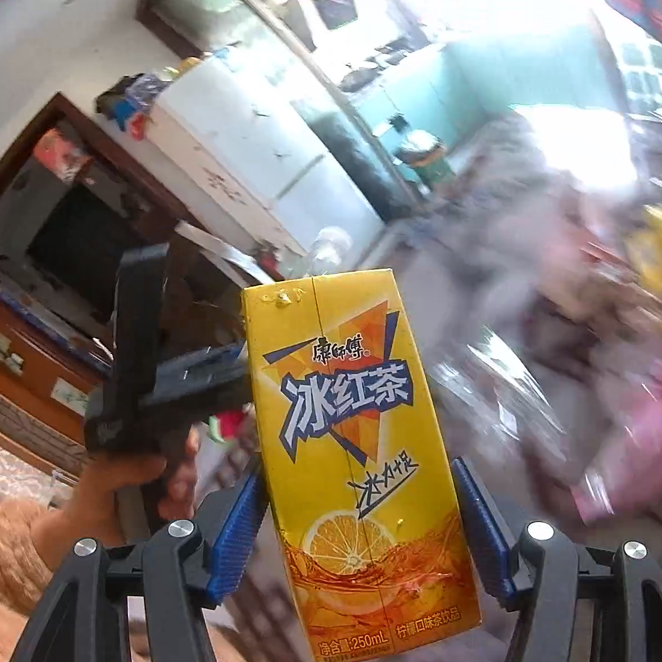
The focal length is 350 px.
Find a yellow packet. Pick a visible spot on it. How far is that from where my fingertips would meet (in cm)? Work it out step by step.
Where the fingertips would meet: at (363, 470), depth: about 12.9 cm
Yellow packet: at (361, 490), depth: about 9.9 cm
Ahead = object depth - fingertip depth = 9.9 - 12.9 = -3.0 cm
Right of the fingertips: about -0.1 cm
Down from the fingertips: about -0.2 cm
Straight-line distance = sqrt(ahead^2 + right^2 + down^2) = sqrt((-3.0)^2 + (-0.1)^2 + (-0.2)^2) = 3.0 cm
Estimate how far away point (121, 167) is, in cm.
135.3
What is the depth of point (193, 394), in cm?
17.4
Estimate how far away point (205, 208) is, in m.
1.76
